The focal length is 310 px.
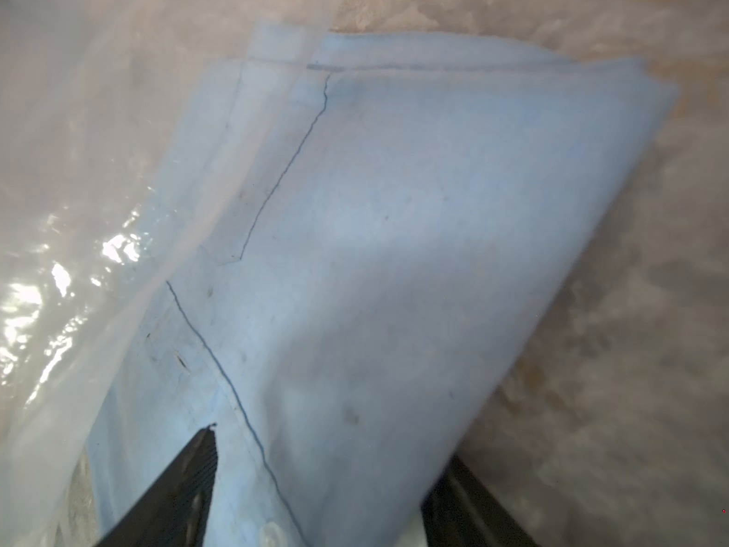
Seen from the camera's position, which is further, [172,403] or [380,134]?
[172,403]

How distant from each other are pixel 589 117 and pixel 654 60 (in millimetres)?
16

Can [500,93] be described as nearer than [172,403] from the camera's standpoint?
Yes

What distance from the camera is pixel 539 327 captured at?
0.090m

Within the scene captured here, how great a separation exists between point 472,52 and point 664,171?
0.194 ft

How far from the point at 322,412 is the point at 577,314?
3.08 inches

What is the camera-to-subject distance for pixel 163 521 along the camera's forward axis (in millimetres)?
56

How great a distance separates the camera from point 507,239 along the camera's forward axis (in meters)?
0.092

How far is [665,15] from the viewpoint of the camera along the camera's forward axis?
8.6 cm

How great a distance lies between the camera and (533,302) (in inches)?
3.57

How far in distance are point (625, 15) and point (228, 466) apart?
18.3 centimetres

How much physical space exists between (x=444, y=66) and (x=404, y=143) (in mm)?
26

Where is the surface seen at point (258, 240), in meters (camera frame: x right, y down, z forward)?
(-0.046, -0.013, 0.129)

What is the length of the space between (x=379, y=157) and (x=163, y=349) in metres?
0.145

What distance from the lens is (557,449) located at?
0.084 metres

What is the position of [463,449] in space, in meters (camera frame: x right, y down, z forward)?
(0.027, 0.047, 0.095)

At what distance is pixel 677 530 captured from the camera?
0.241 feet

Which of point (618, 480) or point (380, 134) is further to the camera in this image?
point (380, 134)

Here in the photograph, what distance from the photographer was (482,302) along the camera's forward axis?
0.311 feet

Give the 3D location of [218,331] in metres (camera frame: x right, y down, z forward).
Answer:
(-0.068, 0.025, 0.135)

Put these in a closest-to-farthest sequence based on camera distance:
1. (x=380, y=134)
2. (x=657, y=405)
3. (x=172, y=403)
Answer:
1. (x=657, y=405)
2. (x=380, y=134)
3. (x=172, y=403)

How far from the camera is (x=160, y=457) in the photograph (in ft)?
0.473

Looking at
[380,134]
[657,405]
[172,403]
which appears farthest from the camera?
[172,403]
